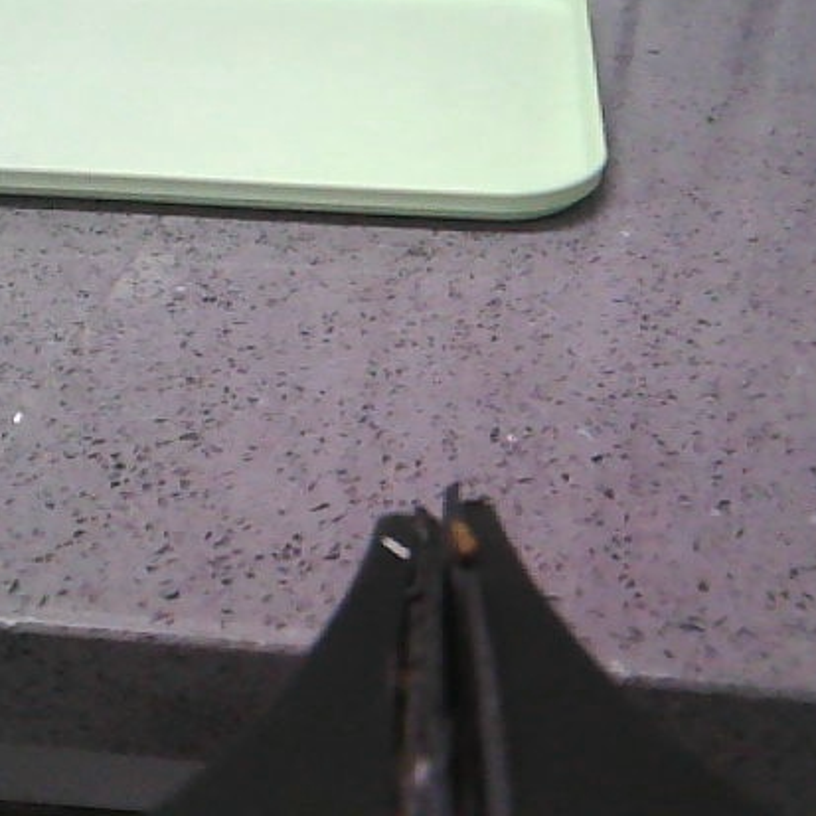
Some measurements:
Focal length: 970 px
Lateral shift needed to align the end effector with the light green tray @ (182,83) in cm? Answer in a sentence. The arm's lateral step to align the jaws with the light green tray is 10 cm to the left.
From the tips of the fingers, how far forward along the approach axis is the light green tray in cm? Answer in a sentence. The axial distance from the jaws to the light green tray is 31 cm.
